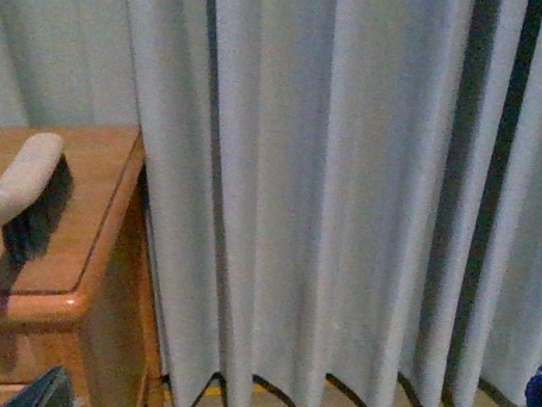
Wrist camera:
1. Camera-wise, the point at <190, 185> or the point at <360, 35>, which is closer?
The point at <360, 35>
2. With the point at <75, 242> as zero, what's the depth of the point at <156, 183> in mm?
~270 mm
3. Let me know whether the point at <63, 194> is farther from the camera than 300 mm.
Yes
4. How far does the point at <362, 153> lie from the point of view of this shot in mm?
~790 mm
